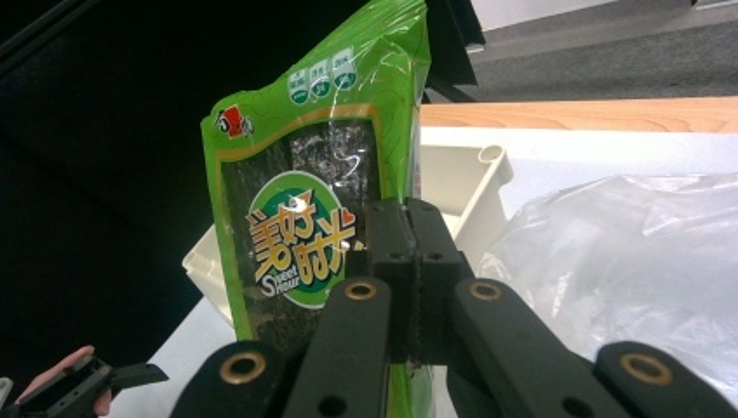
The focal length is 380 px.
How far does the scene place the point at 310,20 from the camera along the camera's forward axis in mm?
1226

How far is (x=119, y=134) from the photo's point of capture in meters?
1.015

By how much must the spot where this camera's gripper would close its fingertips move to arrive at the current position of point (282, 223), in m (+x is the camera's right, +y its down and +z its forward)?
(-0.042, -0.003, 0.036)

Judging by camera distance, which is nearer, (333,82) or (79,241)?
(333,82)

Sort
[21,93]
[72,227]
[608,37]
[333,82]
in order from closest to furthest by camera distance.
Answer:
[333,82] → [21,93] → [72,227] → [608,37]

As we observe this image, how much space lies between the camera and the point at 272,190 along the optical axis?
0.151m

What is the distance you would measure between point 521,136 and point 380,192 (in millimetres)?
302

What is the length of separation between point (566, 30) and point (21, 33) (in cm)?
181.0

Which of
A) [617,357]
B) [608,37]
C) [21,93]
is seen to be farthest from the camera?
[608,37]

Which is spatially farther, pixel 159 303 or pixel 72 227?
pixel 159 303

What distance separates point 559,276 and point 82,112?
114.7 cm

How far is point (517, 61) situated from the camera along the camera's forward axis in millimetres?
1624

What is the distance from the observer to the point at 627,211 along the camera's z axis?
0.197 m

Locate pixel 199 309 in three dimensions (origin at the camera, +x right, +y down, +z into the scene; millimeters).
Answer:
(-213, 126, 478)

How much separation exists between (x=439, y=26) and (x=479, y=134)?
40.67 inches

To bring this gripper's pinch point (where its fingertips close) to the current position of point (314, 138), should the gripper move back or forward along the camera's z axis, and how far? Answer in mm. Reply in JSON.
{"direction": "forward", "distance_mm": 25}

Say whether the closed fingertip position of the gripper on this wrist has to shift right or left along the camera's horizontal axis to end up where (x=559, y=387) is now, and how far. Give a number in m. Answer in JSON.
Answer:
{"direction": "right", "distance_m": 0.017}

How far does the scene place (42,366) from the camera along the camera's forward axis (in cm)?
95.6

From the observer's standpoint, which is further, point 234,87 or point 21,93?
point 234,87

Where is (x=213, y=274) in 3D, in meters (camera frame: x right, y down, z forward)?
(-0.167, 0.070, 0.407)

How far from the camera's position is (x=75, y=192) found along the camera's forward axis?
3.267 ft

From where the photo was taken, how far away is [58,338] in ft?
3.223

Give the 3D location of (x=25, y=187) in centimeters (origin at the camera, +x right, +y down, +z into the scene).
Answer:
(-84.3, -5.6, 92.4)

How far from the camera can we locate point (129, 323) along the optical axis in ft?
3.616

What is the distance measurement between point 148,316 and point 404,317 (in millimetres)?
1289

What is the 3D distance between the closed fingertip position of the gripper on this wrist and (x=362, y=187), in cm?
2.5

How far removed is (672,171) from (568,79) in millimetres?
1304
